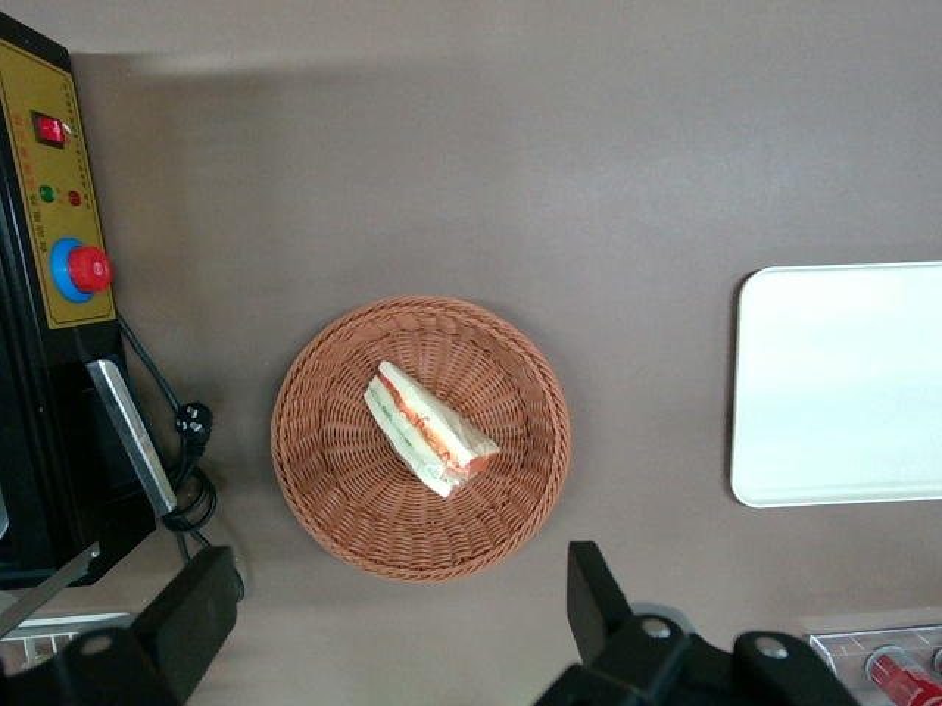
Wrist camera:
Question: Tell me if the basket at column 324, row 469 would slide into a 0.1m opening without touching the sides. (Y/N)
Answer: N

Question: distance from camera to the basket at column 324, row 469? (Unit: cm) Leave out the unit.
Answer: 60.3

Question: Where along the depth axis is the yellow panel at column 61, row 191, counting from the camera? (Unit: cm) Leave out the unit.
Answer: 50.4

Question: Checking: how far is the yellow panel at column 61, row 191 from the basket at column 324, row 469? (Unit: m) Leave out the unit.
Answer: 0.352

